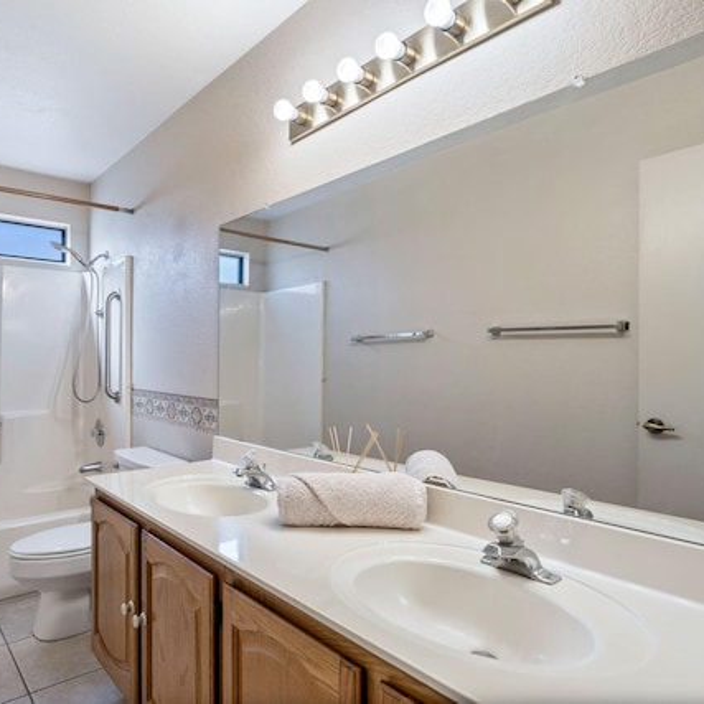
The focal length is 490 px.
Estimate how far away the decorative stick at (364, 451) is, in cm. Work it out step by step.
Edges: (375, 435), (354, 471)
Actual span ~ 12.9 cm
Span in the image = sqrt((375 - 354)**2 + (471 - 435)**2) = 42 px
Depth = focal length * actual span / span in the image = 490 * 12.9 / 42 = 150.5 cm
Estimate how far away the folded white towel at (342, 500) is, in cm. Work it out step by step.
Edges: (276, 497), (427, 501)
Actual span ~ 37.1 cm
Span in the image = sqrt((427 - 276)**2 + (501 - 497)**2) = 151 px
Depth = focal length * actual span / span in the image = 490 * 37.1 / 151 = 120.4 cm
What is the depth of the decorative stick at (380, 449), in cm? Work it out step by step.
Edges: (367, 424), (394, 471)
Actual span ~ 16.6 cm
Span in the image = sqrt((394 - 367)**2 + (471 - 424)**2) = 54 px
Depth = focal length * actual span / span in the image = 490 * 16.6 / 54 = 150.6 cm
